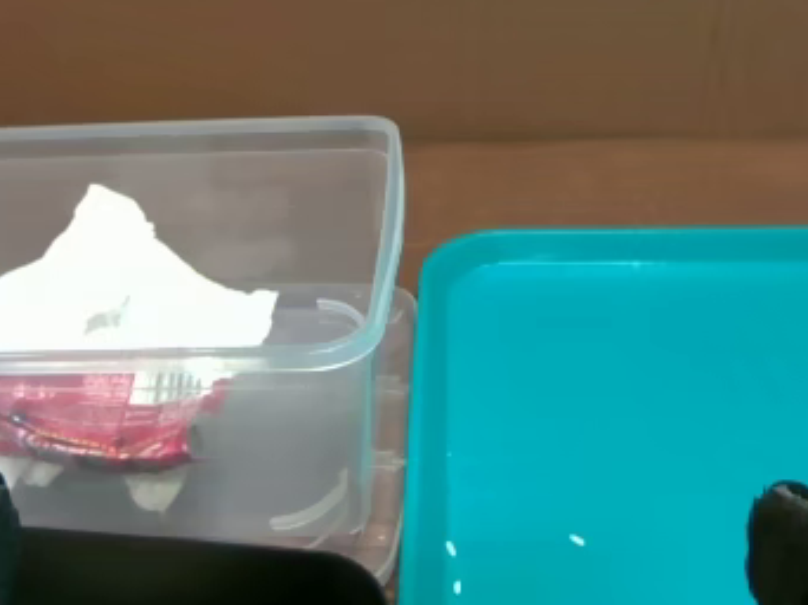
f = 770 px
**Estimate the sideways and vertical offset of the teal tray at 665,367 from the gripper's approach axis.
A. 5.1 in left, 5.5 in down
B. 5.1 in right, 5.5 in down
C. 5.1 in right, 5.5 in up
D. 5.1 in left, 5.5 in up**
B.

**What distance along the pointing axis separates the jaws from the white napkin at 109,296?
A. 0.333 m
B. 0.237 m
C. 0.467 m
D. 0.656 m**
B.

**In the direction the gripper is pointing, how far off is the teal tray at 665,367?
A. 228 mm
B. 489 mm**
A.

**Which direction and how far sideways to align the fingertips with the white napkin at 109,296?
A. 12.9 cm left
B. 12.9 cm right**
A.

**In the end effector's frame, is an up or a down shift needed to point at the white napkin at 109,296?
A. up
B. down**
B.

